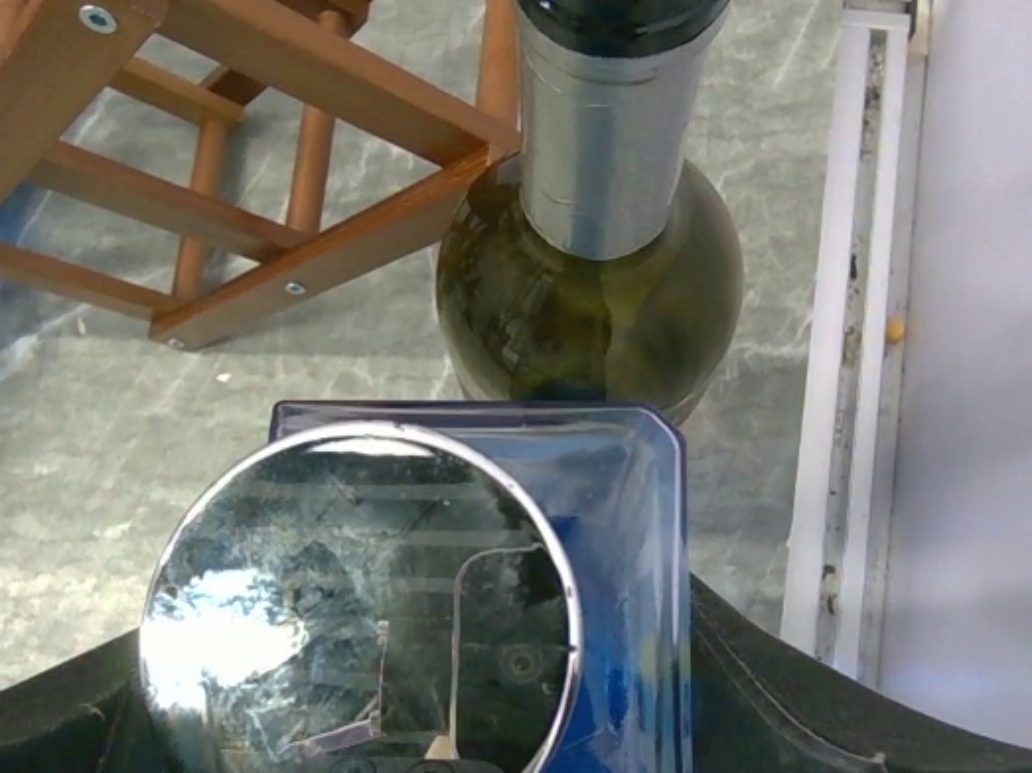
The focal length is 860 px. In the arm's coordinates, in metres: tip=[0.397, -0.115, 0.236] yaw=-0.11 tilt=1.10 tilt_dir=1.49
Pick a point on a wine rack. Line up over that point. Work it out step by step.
Wine rack: at (318, 75)
Going straight down, the gripper lands at: (465, 576)
Gap right in the picture ~ -0.040 m
Gap up in the picture ~ 0.123 m
Picture right, in the arm's axes = (cos(yaw), sin(yaw)) = (cos(-0.11), sin(-0.11)) = (0.994, -0.110)
Picture up, in the arm's axes = (-sin(yaw), cos(yaw)) = (0.110, 0.994)
Move = gap right * picture right + gap up * picture up = -0.040 * (0.994, -0.110) + 0.123 * (0.110, 0.994) = (-0.026, 0.127) m
Goal = tip + move = (0.397, -0.115) + (-0.026, 0.127) = (0.371, 0.012) m
Distance to move = sqrt((-0.026)**2 + 0.127**2) = 0.130 m
Lined up before moving (within 0.02 m)? 0.130 >= 0.02, so no
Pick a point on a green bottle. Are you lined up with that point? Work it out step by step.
Green bottle: at (590, 296)
Going straight down, the gripper lands at: (465, 576)
Gap right in the picture ~ 0.024 m
Gap up in the picture ~ 0.059 m
Picture right, in the arm's axes = (cos(yaw), sin(yaw)) = (cos(-0.11), sin(-0.11)) = (0.994, -0.110)
Picture up, in the arm's axes = (-sin(yaw), cos(yaw)) = (0.110, 0.994)
Move = gap right * picture right + gap up * picture up = 0.024 * (0.994, -0.110) + 0.059 * (0.110, 0.994) = (0.030, 0.056) m
Goal = tip + move = (0.397, -0.115) + (0.030, 0.056) = (0.427, -0.059) m
Distance to move = sqrt(0.030**2 + 0.056**2) = 0.064 m
Lined up (within 0.02 m)? 0.064 >= 0.02, so no
